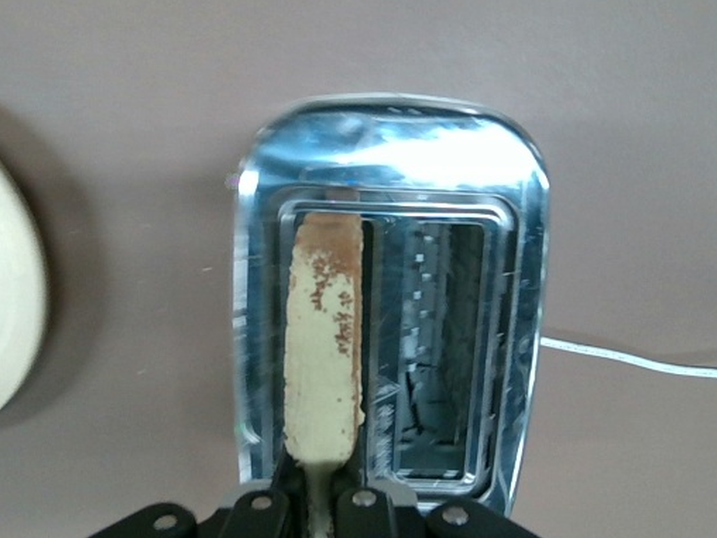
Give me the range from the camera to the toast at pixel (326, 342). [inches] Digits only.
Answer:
4.8
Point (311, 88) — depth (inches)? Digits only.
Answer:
16.3
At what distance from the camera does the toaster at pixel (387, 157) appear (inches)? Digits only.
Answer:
9.9
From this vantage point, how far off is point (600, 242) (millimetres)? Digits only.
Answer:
441
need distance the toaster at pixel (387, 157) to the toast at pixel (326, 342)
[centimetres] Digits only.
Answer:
14.8
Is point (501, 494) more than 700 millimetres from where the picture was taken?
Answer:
No
